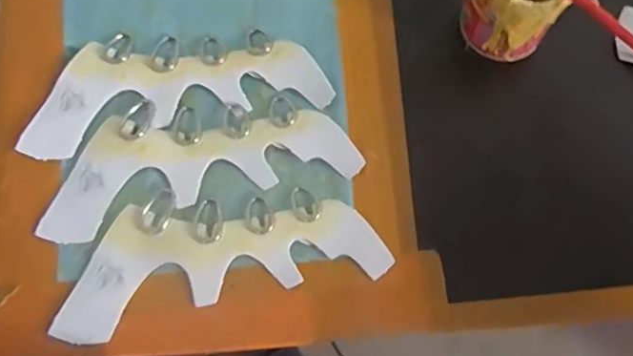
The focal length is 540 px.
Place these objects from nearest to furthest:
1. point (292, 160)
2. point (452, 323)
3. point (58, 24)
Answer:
point (452, 323) → point (292, 160) → point (58, 24)

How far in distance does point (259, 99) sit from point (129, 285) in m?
0.158

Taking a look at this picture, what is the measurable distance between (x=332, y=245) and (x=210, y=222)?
8.6 cm

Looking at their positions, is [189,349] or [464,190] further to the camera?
[464,190]

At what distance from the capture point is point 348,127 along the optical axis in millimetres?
398

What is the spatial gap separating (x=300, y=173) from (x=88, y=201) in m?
0.148

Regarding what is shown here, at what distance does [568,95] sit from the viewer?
16.12 inches

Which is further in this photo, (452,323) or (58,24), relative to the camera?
(58,24)

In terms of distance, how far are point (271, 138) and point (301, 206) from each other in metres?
0.054

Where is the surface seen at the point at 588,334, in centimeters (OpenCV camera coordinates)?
(52.6, 30.2, 99.7)

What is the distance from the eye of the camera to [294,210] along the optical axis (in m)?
0.383

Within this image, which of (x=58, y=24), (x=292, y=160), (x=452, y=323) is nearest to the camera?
(x=452, y=323)

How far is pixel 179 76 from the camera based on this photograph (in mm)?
415

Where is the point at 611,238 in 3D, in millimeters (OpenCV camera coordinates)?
(216, 44, 380)

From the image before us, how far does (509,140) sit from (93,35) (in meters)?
0.324

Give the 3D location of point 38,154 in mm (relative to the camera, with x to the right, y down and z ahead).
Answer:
(-194, -16, 402)

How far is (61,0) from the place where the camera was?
0.446 m

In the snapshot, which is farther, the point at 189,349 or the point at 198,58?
the point at 198,58

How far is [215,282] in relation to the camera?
1.220 ft

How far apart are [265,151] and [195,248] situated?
83mm

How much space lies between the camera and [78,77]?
42.0cm

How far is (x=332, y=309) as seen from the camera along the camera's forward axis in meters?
0.364

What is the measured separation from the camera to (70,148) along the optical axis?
404 mm
